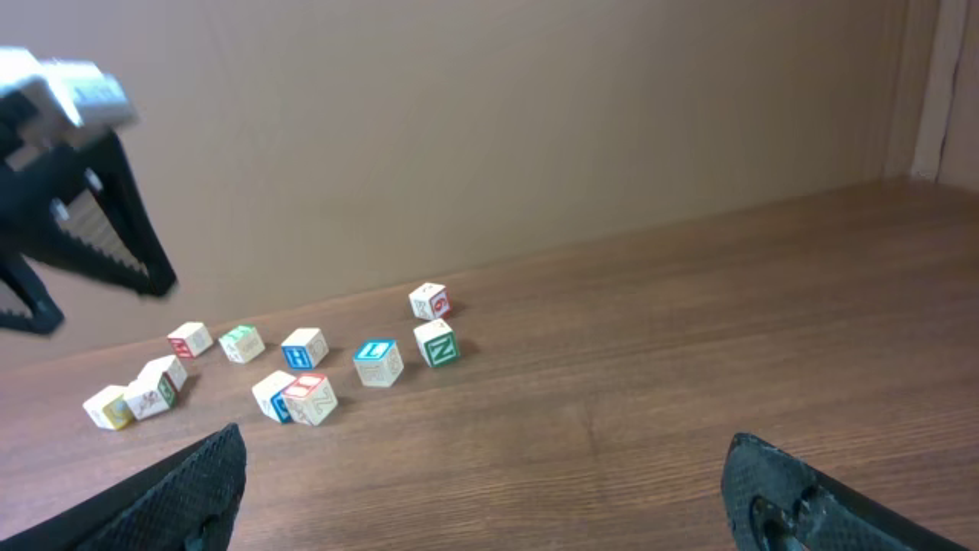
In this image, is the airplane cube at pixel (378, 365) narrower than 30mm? nope
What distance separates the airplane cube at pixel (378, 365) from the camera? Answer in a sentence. From the viewpoint of this photo, the airplane cube at pixel (378, 365) is 436mm away.
